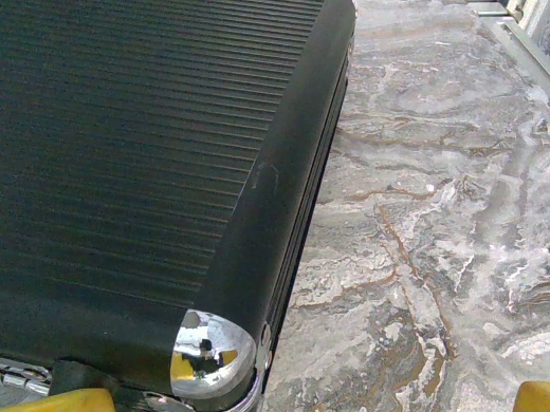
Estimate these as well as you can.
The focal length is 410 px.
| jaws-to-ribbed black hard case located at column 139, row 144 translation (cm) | left: 5.3, up: 4.8 and forward: 5.8 |
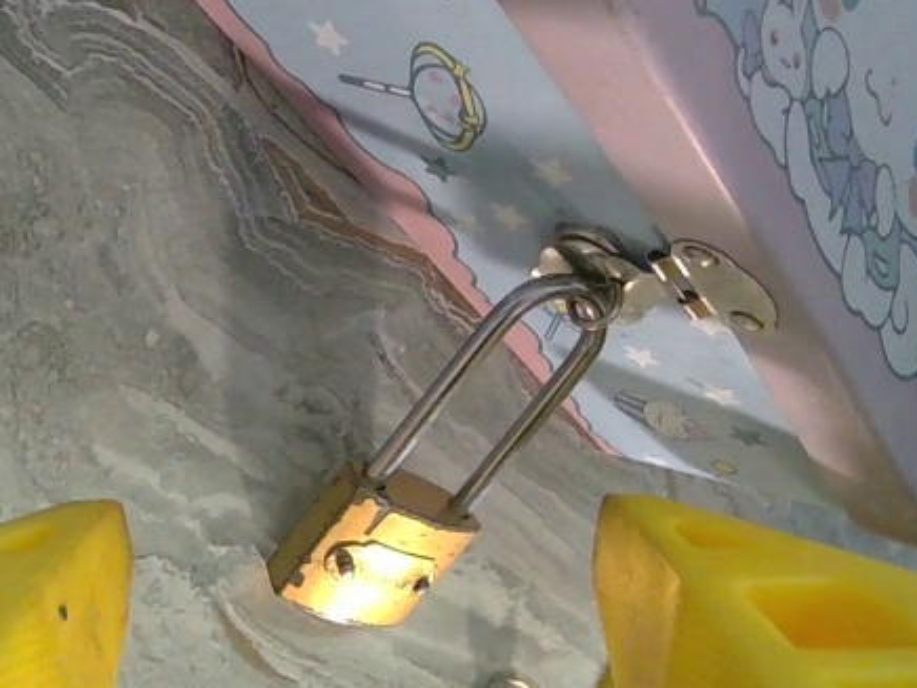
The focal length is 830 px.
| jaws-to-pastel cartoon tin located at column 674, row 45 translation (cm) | right: 3.5, up: 5.1 and forward: 2.4 |
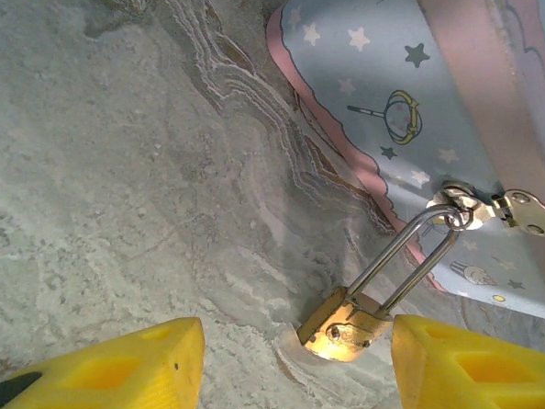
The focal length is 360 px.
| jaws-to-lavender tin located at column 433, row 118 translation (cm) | right: 4.0, up: 4.8 and forward: 3.6 |
